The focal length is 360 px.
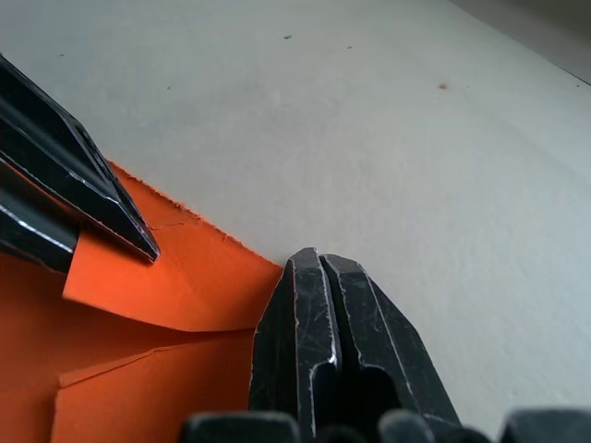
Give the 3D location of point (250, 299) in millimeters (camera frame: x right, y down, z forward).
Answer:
(-12, 22, 99)

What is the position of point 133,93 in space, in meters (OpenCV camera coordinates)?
(-0.066, -0.051, 0.145)

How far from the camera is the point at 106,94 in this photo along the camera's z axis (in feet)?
0.473

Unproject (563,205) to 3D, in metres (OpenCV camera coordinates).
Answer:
(0.093, -0.005, 0.125)

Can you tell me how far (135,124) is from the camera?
136 mm

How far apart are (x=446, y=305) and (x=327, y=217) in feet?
0.144

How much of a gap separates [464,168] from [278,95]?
0.078m

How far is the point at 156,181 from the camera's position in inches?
4.80

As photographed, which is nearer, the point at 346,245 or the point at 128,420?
the point at 128,420

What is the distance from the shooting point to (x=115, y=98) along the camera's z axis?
143mm

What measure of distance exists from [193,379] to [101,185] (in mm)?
53

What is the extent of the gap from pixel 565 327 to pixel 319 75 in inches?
5.01

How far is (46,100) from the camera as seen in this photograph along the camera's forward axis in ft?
0.304

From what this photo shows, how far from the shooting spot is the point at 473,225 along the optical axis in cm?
11.9

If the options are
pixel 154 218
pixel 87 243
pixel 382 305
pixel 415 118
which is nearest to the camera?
pixel 382 305

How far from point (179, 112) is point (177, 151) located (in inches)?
0.83

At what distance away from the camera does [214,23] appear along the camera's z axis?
175 millimetres

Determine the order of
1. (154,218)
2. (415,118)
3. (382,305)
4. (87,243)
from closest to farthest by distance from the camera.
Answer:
(382,305) < (87,243) < (154,218) < (415,118)

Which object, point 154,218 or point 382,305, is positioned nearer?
point 382,305

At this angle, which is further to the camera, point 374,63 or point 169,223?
point 374,63

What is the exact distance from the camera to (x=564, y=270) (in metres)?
0.111

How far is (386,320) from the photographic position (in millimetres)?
68

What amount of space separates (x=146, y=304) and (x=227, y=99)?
89mm
